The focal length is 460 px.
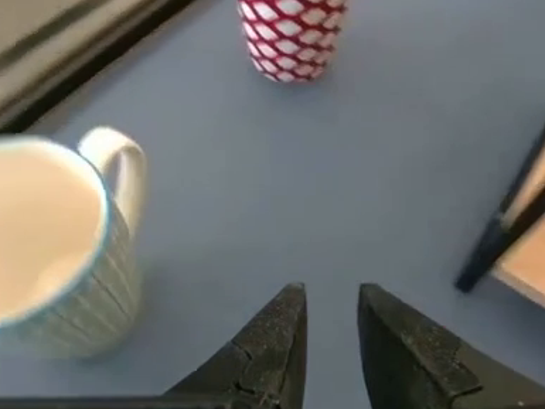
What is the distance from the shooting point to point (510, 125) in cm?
34.7

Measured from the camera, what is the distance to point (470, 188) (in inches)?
12.51

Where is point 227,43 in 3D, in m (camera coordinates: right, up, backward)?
(-0.037, 0.134, -0.390)

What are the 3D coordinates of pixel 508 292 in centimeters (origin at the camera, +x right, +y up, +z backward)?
(14.9, -5.5, -27.9)

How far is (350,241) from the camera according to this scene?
0.30 m

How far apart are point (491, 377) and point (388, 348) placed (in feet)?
0.07

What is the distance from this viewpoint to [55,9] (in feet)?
1.30

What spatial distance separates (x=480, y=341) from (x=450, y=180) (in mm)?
114

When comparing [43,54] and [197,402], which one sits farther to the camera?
[43,54]

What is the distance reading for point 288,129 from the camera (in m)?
0.34

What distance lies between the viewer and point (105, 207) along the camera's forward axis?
188 mm

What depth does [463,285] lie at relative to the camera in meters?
0.27

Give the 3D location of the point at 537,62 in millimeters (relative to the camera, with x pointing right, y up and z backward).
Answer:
(224, 120, -381)

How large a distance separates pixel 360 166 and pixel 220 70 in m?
0.14

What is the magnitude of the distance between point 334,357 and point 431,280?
0.08 m

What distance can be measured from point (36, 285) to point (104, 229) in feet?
0.37

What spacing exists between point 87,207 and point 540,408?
8.87 inches

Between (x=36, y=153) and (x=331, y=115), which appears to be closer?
(x=36, y=153)

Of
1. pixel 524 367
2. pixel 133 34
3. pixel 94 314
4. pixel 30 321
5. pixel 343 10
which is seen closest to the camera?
pixel 30 321

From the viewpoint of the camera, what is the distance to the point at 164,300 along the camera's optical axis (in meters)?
0.28

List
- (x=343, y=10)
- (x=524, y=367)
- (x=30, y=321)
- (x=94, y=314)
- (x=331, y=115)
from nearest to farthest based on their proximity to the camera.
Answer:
(x=30, y=321)
(x=94, y=314)
(x=524, y=367)
(x=343, y=10)
(x=331, y=115)

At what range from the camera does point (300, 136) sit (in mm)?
341
